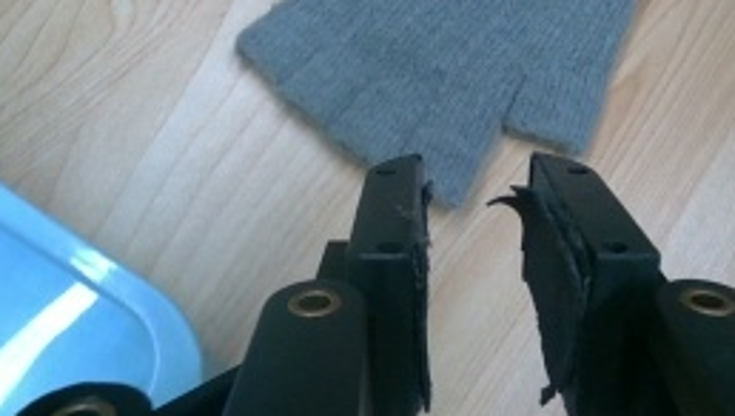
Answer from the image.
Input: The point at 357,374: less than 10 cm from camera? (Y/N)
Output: Y
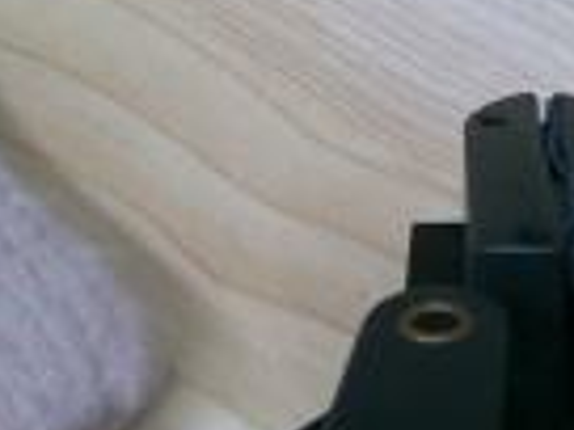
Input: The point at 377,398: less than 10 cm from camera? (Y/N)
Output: Y
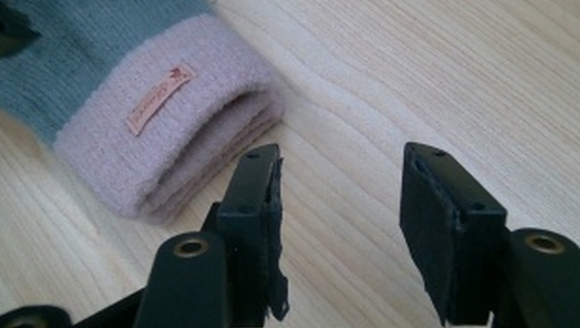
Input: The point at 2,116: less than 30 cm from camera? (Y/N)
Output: Y
